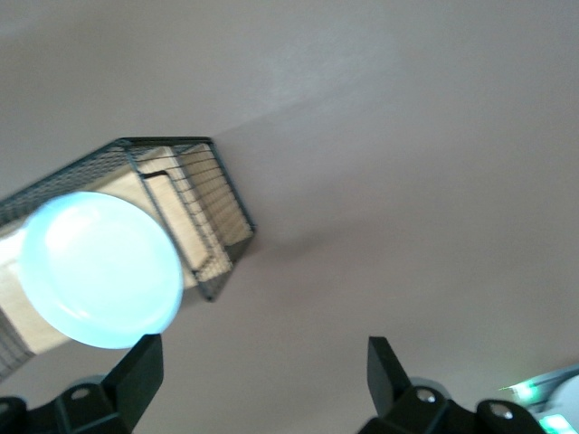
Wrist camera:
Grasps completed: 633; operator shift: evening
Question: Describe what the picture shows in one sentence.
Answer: A black gripper is over a plain grey surface, near a pale blue-white round dish and a dark wire basket with a light tan base or contents.

Question: What's the 3D distance the plate seen at (101, 268) to point (116, 239)? Round it. Reply in plain English.
Answer: Roughly 4 cm.

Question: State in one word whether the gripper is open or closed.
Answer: Open

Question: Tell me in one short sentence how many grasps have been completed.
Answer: 633 grasps have been completed.

Question: What's the range from the camera to the plate seen at (101, 268)? Round it. Reply in plain English.
Answer: 40 cm, roughly.

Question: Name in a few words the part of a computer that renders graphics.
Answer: The graphics processing unit (GPU)

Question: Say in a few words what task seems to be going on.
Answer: Handling a dish near a wire basket

